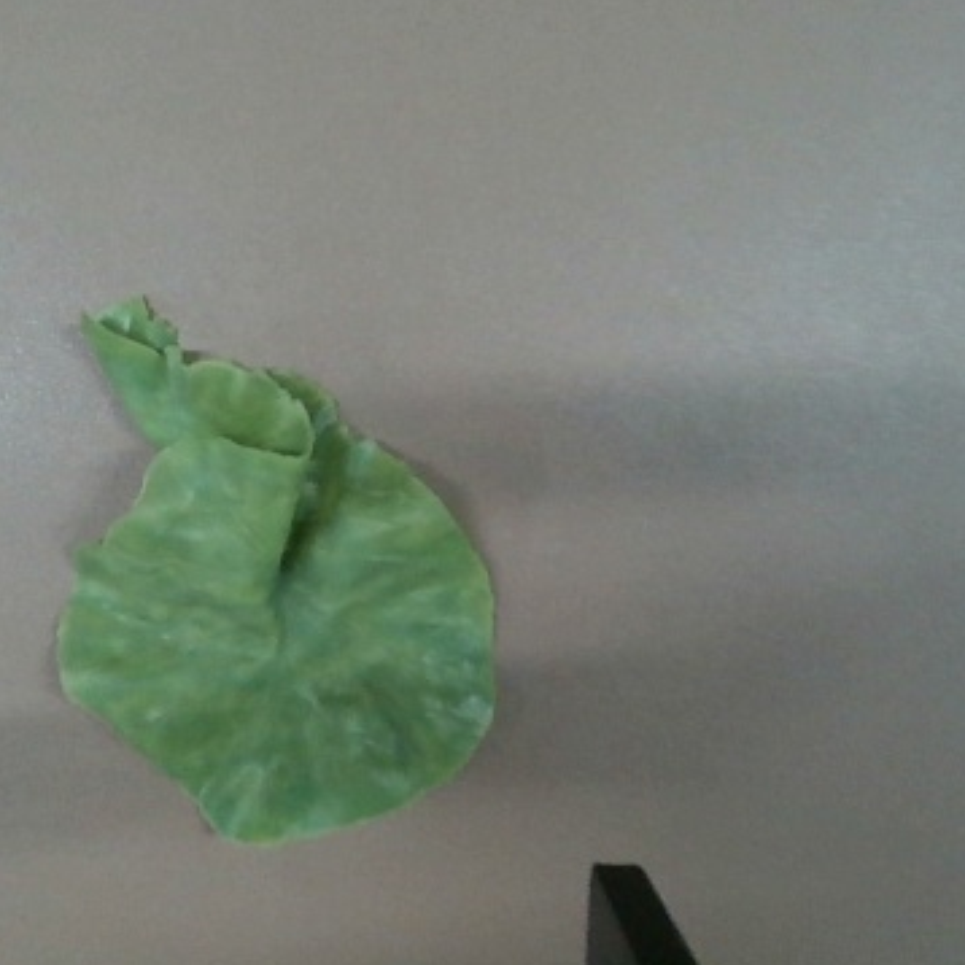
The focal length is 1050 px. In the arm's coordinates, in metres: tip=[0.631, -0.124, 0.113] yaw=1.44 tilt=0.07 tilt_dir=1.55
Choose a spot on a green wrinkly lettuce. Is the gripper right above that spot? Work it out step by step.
Green wrinkly lettuce: at (281, 621)
Going straight down, the gripper lands at: (280, 719)
Error right in the image ≈ 0.001 m
Error up in the image ≈ 0.027 m
Image right, in the arm's axes = (cos(yaw), sin(yaw)) = (cos(1.44), sin(1.44)) = (0.130, 0.991)
Image up, in the arm's axes = (-sin(yaw), cos(yaw)) = (-0.991, 0.130)
Move = error right × image right + error up × image up = 0.001 × (0.130, 0.991) + 0.027 × (-0.991, 0.130) = (-0.027, 0.005) m
Goal = tip + move = (0.631, -0.124) + (-0.027, 0.005) = (0.604, -0.119) m
Distance to move = √((-0.027)² + 0.005²) = 0.027 m
Lined up (within 0.02 m)? 0.027 ≥ 0.02, so no
